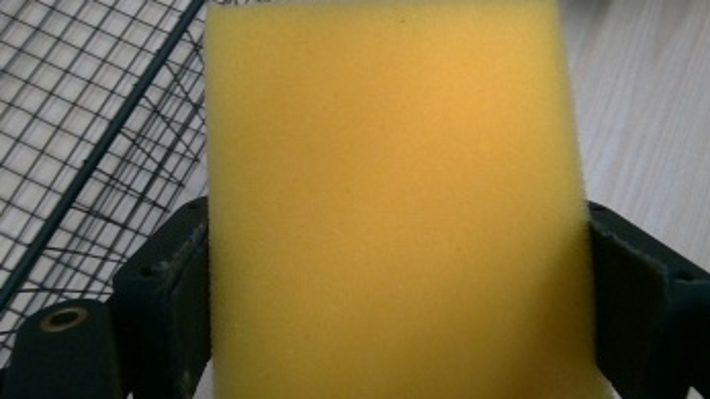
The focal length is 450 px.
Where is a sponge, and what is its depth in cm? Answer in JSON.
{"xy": [391, 222], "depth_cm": 7.8}
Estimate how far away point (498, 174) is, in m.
0.08
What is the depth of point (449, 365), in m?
0.08
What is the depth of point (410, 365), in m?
0.07
